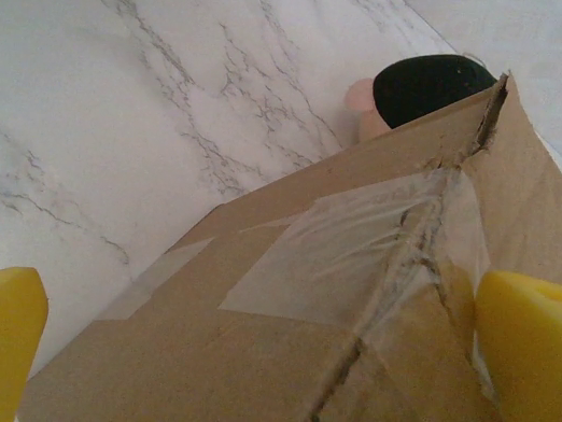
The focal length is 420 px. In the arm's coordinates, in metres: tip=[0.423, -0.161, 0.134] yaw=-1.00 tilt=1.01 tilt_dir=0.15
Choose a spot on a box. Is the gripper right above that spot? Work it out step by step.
Box: at (250, 324)
Spot straight below the gripper: (149, 302)
Offset right in the picture: about 0.004 m
Offset up in the picture: about -0.006 m
Picture right, in the arm's axes = (cos(yaw), sin(yaw)) = (cos(-1.00), sin(-1.00)) = (0.540, -0.841)
Picture up, in the arm's axes = (-sin(yaw), cos(yaw)) = (0.841, 0.540)
Move = offset right * picture right + offset up * picture up = 0.004 * (0.540, -0.841) + (-0.006) * (0.841, 0.540) = (-0.003, -0.007) m
Target = tip + move = (0.423, -0.161) + (-0.003, -0.007) = (0.420, -0.168) m
Distance to move = sqrt((-0.003)^2 + (-0.007)^2) = 0.008 m
Lined up (within 0.02 m)? 0.008 < 0.02, so yes
